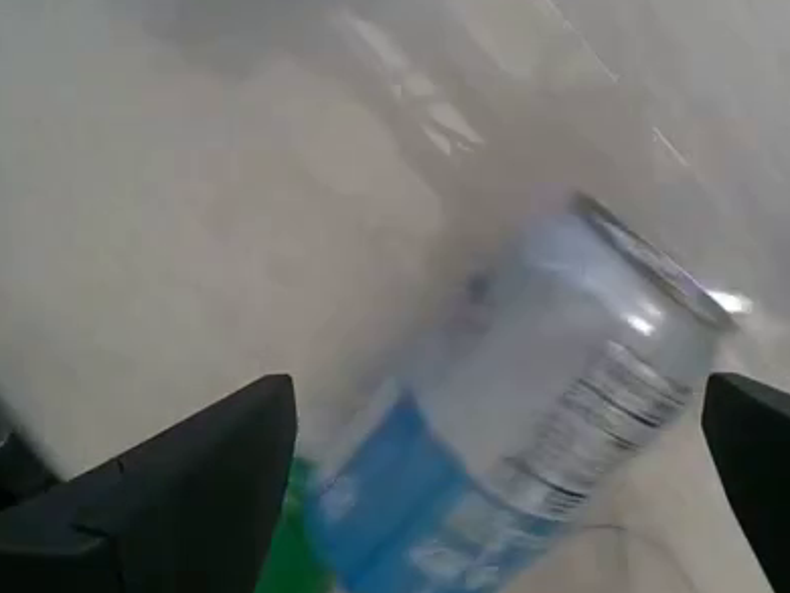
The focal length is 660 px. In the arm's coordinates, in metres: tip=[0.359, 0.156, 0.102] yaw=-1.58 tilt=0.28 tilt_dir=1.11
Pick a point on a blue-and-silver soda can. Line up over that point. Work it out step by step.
Blue-and-silver soda can: at (517, 428)
Going straight down, the gripper lands at: (526, 354)
Offset right in the picture ≈ -0.001 m
Offset up in the picture ≈ -0.015 m
Picture right, in the arm's axes = (cos(yaw), sin(yaw)) = (cos(-1.58), sin(-1.58)) = (-0.009, -1.000)
Picture up, in the arm's axes = (-sin(yaw), cos(yaw)) = (1.000, -0.009)
Move = offset right × picture right + offset up × picture up = -0.001 × (-0.009, -1.000) + (-0.015) × (1.000, -0.009) = (-0.015, 0.001) m
Goal = tip + move = (0.359, 0.156) + (-0.015, 0.001) = (0.344, 0.157) m
Length of the move = √((-0.015)² + 0.001²) = 0.015 m
Lined up to begin with (within 0.02 m)? 0.015 < 0.02, so yes
